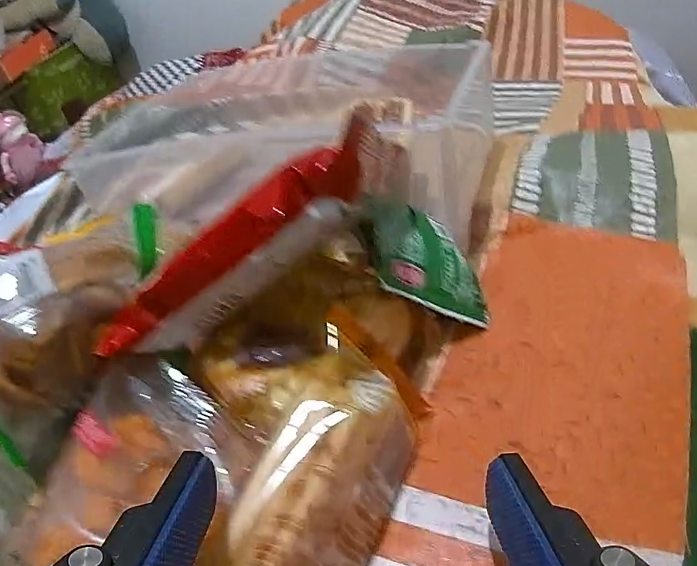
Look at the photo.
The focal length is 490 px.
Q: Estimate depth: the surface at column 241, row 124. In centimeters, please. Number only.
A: 40.3
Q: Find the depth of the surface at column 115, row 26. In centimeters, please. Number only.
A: 147.9
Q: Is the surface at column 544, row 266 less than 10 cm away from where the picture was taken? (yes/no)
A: No.
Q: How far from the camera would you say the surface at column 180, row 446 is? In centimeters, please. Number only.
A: 13.0
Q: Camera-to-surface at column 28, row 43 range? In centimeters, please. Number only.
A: 127.7
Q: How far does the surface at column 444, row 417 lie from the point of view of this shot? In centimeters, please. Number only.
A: 16.3
